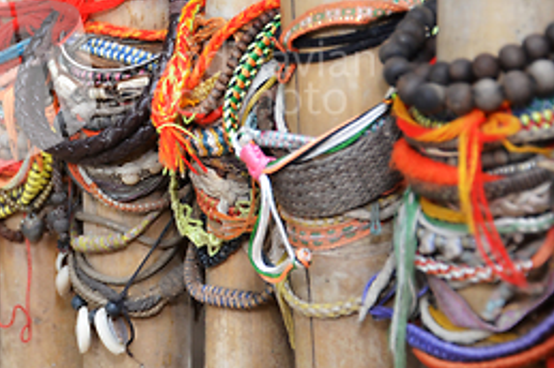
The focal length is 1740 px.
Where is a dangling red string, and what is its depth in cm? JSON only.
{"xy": [18, 307], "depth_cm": 76.7}
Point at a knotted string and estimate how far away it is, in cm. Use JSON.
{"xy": [473, 176], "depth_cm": 57.9}
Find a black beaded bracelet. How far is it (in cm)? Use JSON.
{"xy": [501, 69], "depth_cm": 58.2}
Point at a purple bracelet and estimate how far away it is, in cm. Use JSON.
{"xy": [493, 349], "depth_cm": 59.8}
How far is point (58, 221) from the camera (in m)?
0.74
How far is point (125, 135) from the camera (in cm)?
68.0
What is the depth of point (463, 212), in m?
0.59
